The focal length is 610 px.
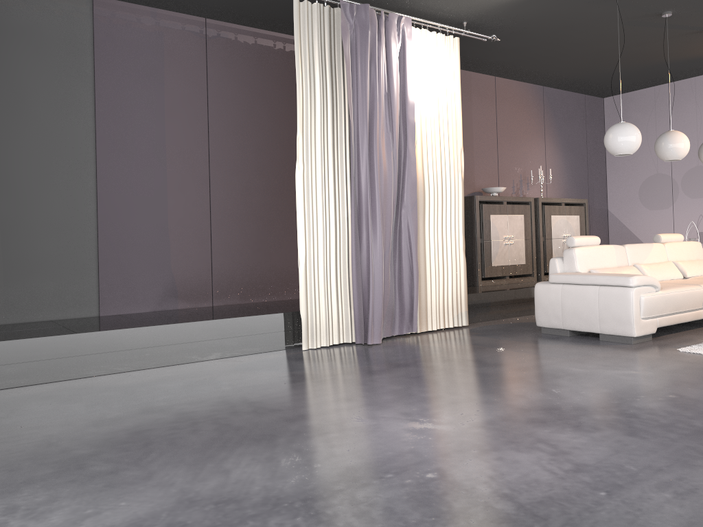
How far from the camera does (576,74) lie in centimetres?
803

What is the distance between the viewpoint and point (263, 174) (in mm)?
6004

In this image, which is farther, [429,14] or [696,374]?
[429,14]

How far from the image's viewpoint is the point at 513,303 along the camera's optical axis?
21.6 feet

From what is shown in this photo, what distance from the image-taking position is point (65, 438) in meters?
2.74

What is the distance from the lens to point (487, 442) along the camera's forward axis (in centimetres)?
252

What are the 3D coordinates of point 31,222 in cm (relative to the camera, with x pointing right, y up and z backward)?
(-254, 9, -483)

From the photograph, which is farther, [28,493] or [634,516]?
[28,493]

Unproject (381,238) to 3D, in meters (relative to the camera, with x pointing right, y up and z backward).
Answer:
(0.25, -0.04, -5.09)

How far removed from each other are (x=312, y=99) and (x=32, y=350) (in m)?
2.75

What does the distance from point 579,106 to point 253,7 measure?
5595mm

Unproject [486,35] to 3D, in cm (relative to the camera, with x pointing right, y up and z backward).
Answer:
(136, 199, -612)

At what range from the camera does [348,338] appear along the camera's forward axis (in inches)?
201

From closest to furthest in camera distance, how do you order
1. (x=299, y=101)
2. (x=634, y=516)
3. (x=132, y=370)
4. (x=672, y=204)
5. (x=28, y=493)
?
(x=634, y=516)
(x=28, y=493)
(x=132, y=370)
(x=299, y=101)
(x=672, y=204)

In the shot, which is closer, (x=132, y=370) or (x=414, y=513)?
(x=414, y=513)

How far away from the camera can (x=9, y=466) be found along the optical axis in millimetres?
2395

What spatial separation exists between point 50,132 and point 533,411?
421cm

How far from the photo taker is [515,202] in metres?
7.76

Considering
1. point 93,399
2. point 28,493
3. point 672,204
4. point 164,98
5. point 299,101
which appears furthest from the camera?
point 672,204

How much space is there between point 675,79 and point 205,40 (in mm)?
6477

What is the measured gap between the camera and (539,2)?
18.2 ft

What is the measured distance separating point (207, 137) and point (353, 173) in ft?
5.18

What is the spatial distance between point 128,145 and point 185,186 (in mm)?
607
